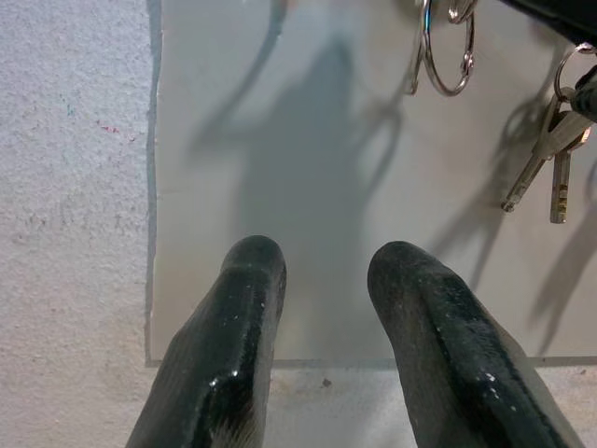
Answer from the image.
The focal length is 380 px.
range to pixel [79, 88] (inches): 6.0
pixel [44, 79]/pixel [237, 345] closer to camera: pixel [237, 345]
closer: pixel [38, 360] or pixel [506, 308]: pixel [38, 360]
direct distance pixel [44, 79]–pixel [506, 308] (inches): 10.2
pixel [76, 341] z-depth (inches): 7.4
depth at pixel [385, 114] (inches): 6.8
